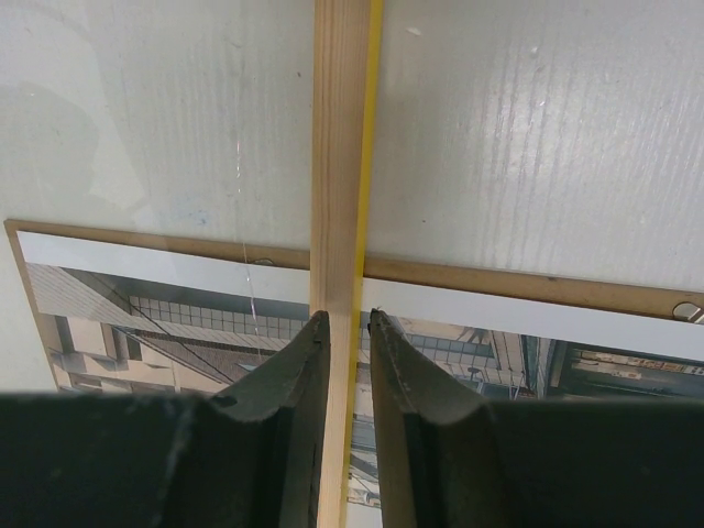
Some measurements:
the camera and the brown backing panel near (495, 282) less than 0.08 metres apart? -> No.
the camera and point (125, 55) less than 0.3 metres apart? -> Yes.
the camera and point (244, 195) less than 0.2 metres apart? -> Yes.
